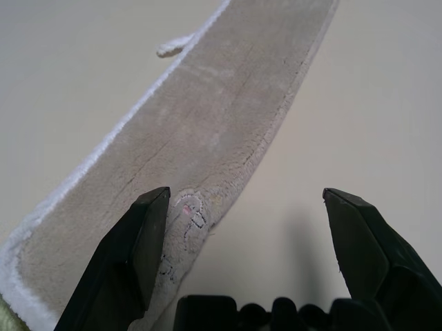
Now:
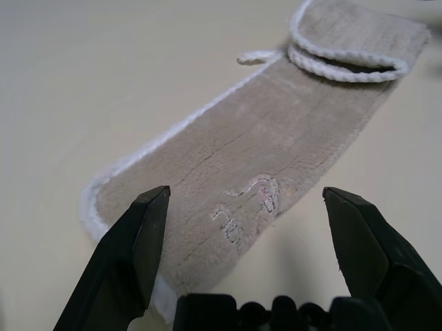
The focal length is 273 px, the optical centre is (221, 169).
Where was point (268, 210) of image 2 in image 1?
[199, 226]
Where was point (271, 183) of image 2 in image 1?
[196, 197]
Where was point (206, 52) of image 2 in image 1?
[120, 53]
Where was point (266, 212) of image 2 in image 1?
[196, 228]
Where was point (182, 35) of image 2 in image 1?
[92, 37]
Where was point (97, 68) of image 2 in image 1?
[3, 100]
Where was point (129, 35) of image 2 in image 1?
[35, 50]
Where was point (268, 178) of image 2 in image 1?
[192, 193]
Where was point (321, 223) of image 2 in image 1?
[255, 227]
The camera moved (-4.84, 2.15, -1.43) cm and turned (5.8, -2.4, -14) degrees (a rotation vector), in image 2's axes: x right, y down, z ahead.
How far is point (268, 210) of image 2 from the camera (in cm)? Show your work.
Match in image 1: (199, 226)
Lens distortion: small
With the camera's turn undone = (199, 226) rotated by (-5.8, 2.4, 14) degrees = (193, 249)
Disparity in x = 193 - 268 = -75 px
Pixels from centre = 193 - 221 = -28 px
Depth = (focal length · move right - pixels from centre · move ahead) / disparity = (273 · (-4.84) - (-28) · (-1.43)) / (-75) = (-1321.32 - 40.04) / (-75) = -1361.36 / (-75) = 18.2 cm
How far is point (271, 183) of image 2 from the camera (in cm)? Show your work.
Match in image 1: (196, 197)
Lens distortion: small
With the camera's turn undone = (196, 197) rotated by (-5.8, 2.4, 14) degrees = (198, 219)
Disparity in x = 198 - 271 = -73 px
Pixels from centre = 198 - 221 = -23 px
Depth = (focal length · move right - pixels from centre · move ahead) / disparity = (273 · (-4.84) - (-23) · (-1.43)) / (-73) = (-1321.32 - 32.89) / (-73) = -1354.21 / (-73) = 18.6 cm
